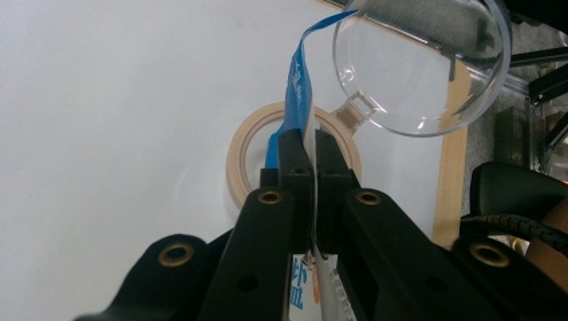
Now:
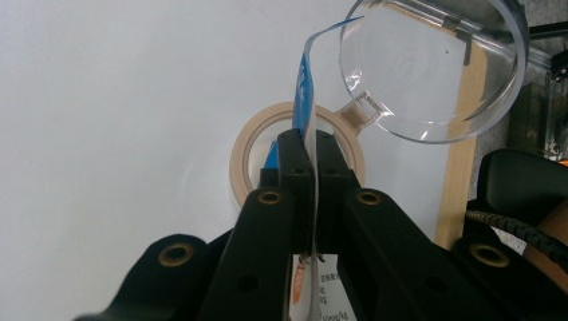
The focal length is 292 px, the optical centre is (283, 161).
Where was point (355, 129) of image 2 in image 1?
[350, 128]
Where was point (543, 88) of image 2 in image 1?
[523, 112]
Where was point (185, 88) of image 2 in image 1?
[182, 97]
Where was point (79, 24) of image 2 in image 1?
[80, 35]
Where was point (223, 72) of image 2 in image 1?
[219, 83]
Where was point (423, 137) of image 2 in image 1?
[417, 130]
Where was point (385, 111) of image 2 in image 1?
[378, 109]
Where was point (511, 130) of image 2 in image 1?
[497, 151]
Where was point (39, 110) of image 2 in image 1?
[35, 116]
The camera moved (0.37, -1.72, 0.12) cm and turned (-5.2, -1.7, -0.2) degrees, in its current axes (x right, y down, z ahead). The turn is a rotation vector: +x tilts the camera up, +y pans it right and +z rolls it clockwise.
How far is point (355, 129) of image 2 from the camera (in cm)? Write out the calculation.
Same point in image 1: (350, 128)
Lens distortion: small
Without the rotation = (350, 128) rotated by (5.2, 1.7, 0.2) degrees = (360, 101)
Parallax in y = 101 - 129 = -28 px
Pixels from centre = 101 - 161 = -60 px
Depth = (focal length * move down - pixels from centre * move ahead) / parallax = (292 * (-1.72) - (-60) * 0.12) / (-28) = (-502.24 - (-7.2)) / (-28) = -495.04 / (-28) = 17.7 cm
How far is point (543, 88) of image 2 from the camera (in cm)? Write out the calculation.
Same point in image 1: (523, 112)
Lens distortion: small
Without the rotation = (523, 112) rotated by (5.2, 1.7, 0.2) degrees = (543, 84)
Parallax in y = 84 - 88 = -4 px, too small to triangulate
Depth by eye ~ 122.5 cm
